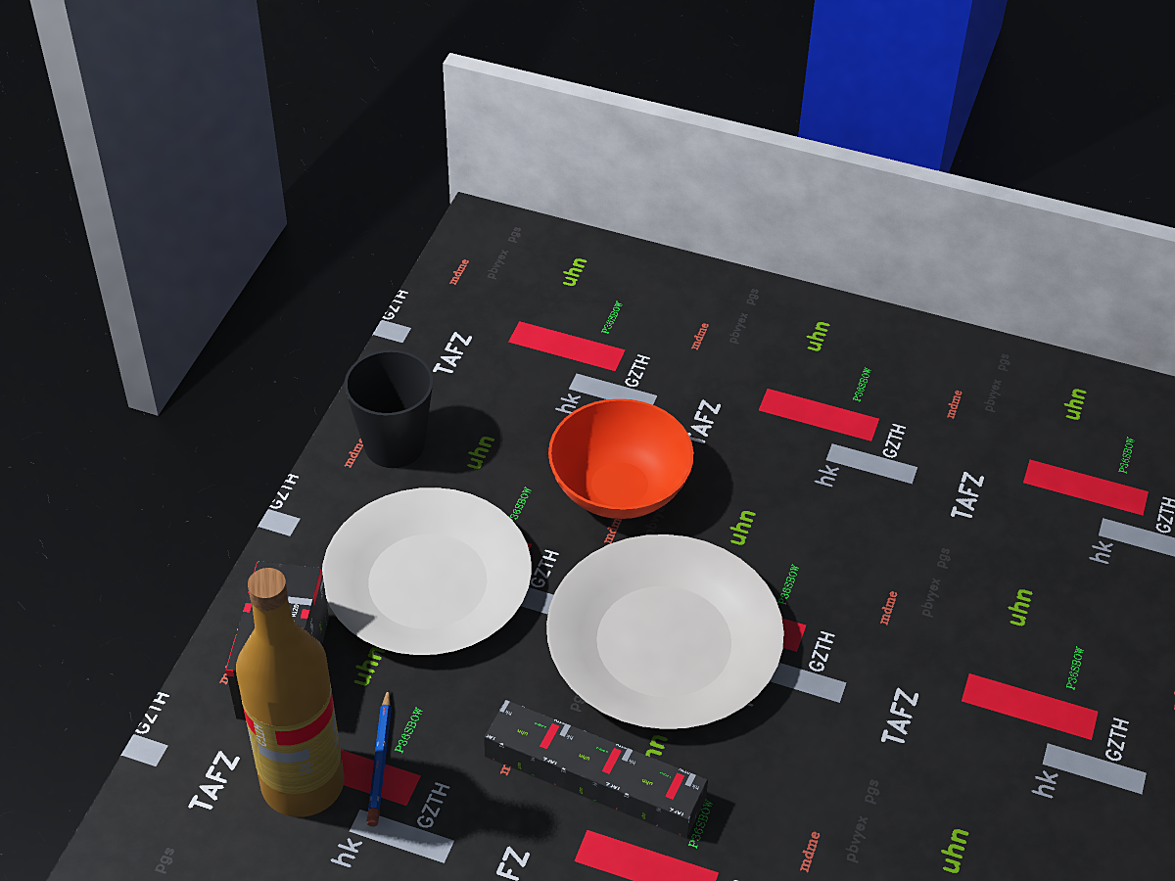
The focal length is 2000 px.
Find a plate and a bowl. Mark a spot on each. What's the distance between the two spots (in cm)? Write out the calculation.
Plate: at (665, 631), depth ≈ 192.7 cm
Bowl: at (621, 457), depth ≈ 206.9 cm
Gap in the image plane ≈ 17.2 cm
Depth gap = 206.9 - 192.7 = 14.2 cm
Straight-line distance = sqrt(gap in the image plane^2 + depth gap^2) = sqrt(17.2^2 + 14.2^2) = 22.3 cm
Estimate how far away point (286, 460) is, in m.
3.252
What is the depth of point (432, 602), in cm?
194.6
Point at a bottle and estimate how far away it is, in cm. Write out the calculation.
Position in the image: (288, 705)
Opposite edges: (242, 698), (330, 685)
Apparent span = sqrt((330 - 242)^2 + (698 - 685)^2) = 89 px
True span ≈ 7.4 cm
Distance = focal length * true span / apparent span = 2000 * 7.4 / 89 = 166.3 cm
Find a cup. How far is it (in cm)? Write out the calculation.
Position in the image: (391, 394)
Opposite edges: (388, 350), (388, 467)
Apparent span = 467 - 350 = 117 px
True span ≈ 11.9 cm
Distance = focal length * true span / apparent span = 2000 * 11.9 / 117 = 203.4 cm
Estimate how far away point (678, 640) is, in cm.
192.1
